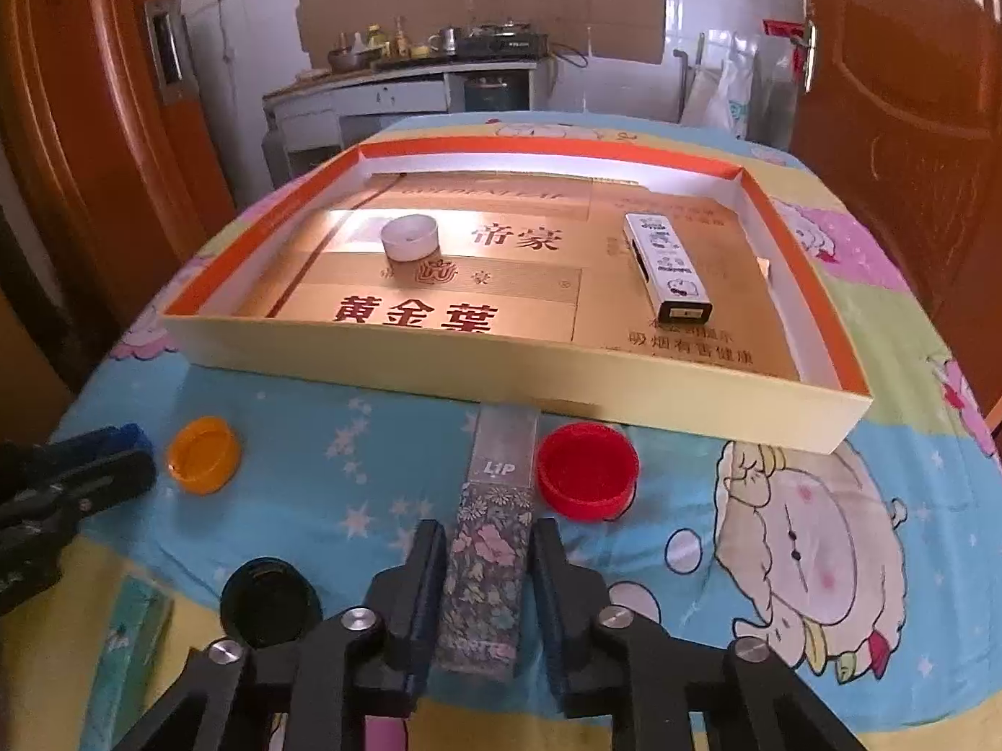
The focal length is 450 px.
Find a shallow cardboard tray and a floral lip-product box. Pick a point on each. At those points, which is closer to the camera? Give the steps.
Shallow cardboard tray: pixel (500, 372), depth ≈ 14.5 cm
Floral lip-product box: pixel (489, 560), depth ≈ 10.6 cm
Compare the depths: 10.6 < 14.5
Closer to the camera: floral lip-product box
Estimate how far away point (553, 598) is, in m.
0.086
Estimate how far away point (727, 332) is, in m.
0.177
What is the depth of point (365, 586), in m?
0.119
